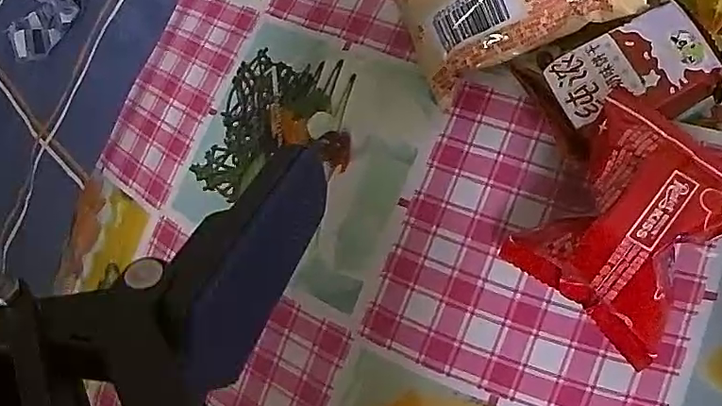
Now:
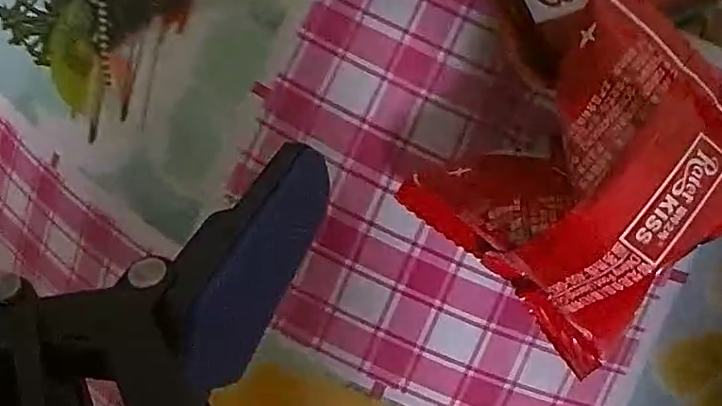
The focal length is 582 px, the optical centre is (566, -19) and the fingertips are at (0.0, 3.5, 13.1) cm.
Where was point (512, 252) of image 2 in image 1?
[567, 264]
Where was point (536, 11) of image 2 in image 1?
[575, 122]
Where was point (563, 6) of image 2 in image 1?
[592, 115]
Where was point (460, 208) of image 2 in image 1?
[535, 246]
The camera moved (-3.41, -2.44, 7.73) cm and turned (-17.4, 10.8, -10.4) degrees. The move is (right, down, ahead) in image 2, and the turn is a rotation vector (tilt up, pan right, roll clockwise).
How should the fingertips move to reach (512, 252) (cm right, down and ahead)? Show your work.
Same point in image 1: (567, 264)
Lens distortion: noticeable, but triangulation still works here
Corrected for the turn = (567, 264) rotated by (17.4, -10.8, 10.4) degrees = (428, 59)
Parallax in y = 59 − 252 = -193 px
Pixels from centre = 59 − (-19) = 78 px
Depth = (focal length × move down − pixels from centre × move ahead) / parallax = (582 × (-2.44) − 78 × 7.73) / (-193) = (-1420.08 − 602.94) / (-193) = -2023.02 / (-193) = 10.5 cm
Right of the camera ≈ -1.1 cm
Down from the camera ≈ 5.3 cm
Offset = (right, down, depth) − fingertips = (-1.1, 5.3, 10.5) − (0.0, 3.5, 13.1) = (-1.1, 1.8, -2.6) cm
Between the fingers? maybe
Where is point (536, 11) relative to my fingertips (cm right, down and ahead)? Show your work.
Same point in image 1: (575, 122)
Lens distortion: small
Corrected for the turn = (575, 122) rotated by (17.4, -10.8, 10.4) degrees = (456, -67)
Parallax in x = 456 − 536 = -80 px
Pixels from centre = 456 − 566 = -110 px
Depth = (focal length × move right − pixels from centre × move ahead) / parallax = (582 × (-3.41) − (-110) × 7.73) / (-80) = (-1984.62 − (-850.3)) / (-80) = -1134.32 / (-80) = 14.2 cm
Right of the camera = (x − centre x) × depth / focal length = (536 − 566) × 14.2 / 582 = -0.7 cm
Down from the camera = (y − centre y) × depth / focal length = (11 − (-19)) × 14.2 / 582 = 0.7 cm
Offset = (right, down, depth) − fingertips = (-0.7, 0.7, 14.2) − (0.0, 3.5, 13.1) = (-0.7, -2.8, 1.1) cm
Between the fingers? no
